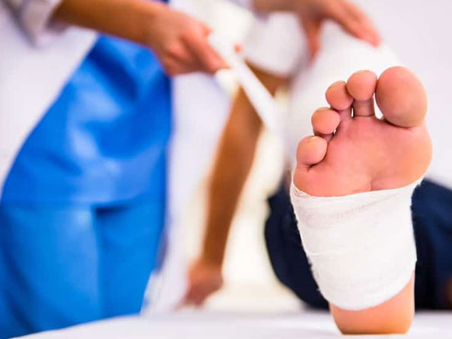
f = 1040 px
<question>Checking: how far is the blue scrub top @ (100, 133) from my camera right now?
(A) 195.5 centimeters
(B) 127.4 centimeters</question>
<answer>(A)</answer>
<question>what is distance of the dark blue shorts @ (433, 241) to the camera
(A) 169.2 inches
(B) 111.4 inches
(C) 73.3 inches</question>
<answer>(C)</answer>
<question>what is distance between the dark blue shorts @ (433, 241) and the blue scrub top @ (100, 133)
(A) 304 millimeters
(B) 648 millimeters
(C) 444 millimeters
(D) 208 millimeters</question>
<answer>(B)</answer>
